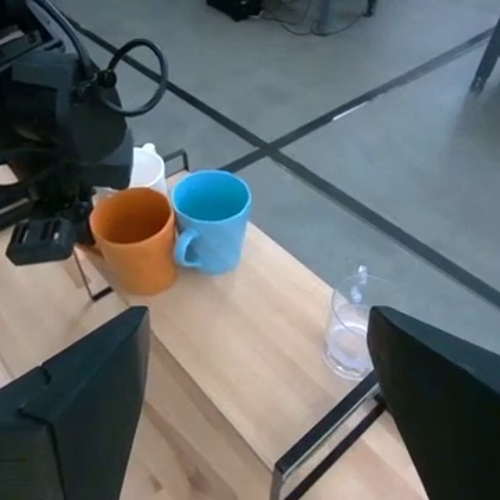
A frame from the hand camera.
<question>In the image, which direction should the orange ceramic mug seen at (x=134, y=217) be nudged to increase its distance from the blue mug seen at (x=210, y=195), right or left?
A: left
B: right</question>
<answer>A</answer>
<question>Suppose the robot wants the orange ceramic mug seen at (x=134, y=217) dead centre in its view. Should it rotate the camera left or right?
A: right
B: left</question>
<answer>B</answer>
